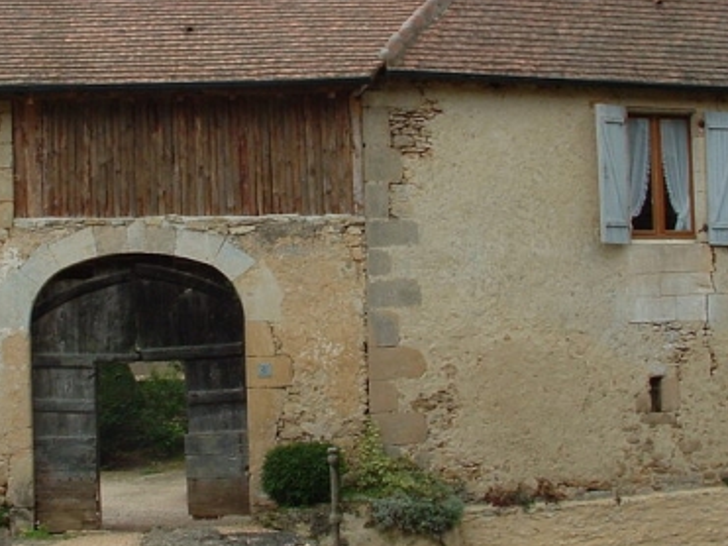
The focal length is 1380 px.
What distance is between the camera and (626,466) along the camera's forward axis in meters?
14.0

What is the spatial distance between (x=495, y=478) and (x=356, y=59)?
14.0 ft

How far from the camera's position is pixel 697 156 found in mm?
14382

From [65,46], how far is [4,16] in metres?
0.93

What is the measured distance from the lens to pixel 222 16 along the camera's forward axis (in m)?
14.1

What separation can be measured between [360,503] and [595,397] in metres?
2.80

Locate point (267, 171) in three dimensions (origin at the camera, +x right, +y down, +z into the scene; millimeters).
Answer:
(-931, -979, 13286)

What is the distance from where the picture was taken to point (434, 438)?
13.5m

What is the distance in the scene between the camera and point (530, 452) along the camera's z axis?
13.7 meters

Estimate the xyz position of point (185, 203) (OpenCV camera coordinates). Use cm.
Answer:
(-172, -67, 1319)

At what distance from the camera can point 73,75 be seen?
13.0m

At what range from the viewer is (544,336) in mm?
13828

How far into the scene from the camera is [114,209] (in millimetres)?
13141

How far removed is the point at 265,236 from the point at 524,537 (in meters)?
3.83

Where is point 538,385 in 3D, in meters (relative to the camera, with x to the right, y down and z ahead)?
(1.70, 1.10, 13.79)

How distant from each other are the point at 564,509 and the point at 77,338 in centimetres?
504

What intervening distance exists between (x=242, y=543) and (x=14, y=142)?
4.45 metres

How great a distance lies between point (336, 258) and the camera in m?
13.3
